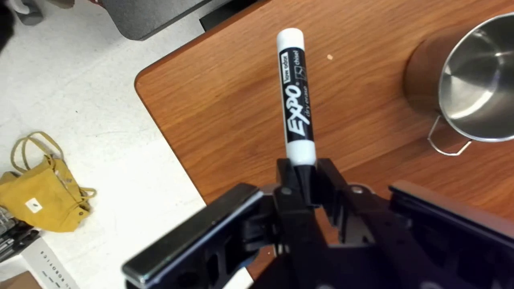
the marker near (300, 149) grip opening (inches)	0.6
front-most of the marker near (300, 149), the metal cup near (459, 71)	marker
